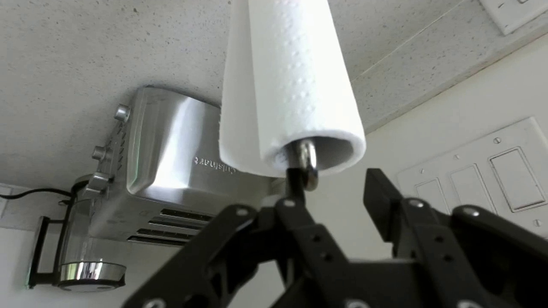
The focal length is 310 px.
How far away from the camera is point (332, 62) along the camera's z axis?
0.18 metres

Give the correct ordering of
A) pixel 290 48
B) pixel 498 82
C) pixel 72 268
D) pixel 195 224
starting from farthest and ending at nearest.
1. pixel 72 268
2. pixel 195 224
3. pixel 498 82
4. pixel 290 48

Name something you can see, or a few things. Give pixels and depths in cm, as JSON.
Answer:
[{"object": "roll", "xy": [300, 81], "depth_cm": 16.5}]

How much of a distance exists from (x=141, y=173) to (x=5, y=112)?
1.087ft

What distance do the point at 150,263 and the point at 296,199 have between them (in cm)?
91.1

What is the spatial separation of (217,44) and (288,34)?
316 mm

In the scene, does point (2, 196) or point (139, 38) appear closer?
point (139, 38)

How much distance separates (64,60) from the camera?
18.50 inches

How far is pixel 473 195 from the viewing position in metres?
0.36

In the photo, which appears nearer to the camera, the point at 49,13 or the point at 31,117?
the point at 49,13

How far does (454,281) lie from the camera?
0.08m

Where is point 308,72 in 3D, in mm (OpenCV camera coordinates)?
(17, -44, 167)

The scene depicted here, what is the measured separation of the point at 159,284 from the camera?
8.4cm

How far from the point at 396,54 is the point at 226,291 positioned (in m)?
0.49

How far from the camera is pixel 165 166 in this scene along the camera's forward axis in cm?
46.0

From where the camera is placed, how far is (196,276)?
3.42 inches

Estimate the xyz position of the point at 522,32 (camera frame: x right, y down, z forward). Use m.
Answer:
(0.290, -0.145, 0.370)

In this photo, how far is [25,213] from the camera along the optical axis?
0.78 m
